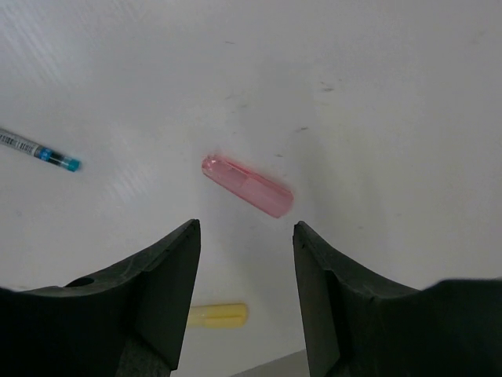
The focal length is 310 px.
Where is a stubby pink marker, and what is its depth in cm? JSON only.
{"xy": [262, 192], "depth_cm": 26.5}
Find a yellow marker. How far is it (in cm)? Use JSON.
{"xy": [230, 316], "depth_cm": 32.8}
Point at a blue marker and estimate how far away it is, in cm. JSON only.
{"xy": [9, 139], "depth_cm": 23.0}
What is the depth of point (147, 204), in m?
0.272
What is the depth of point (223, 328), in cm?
35.1
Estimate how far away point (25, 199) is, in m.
0.259
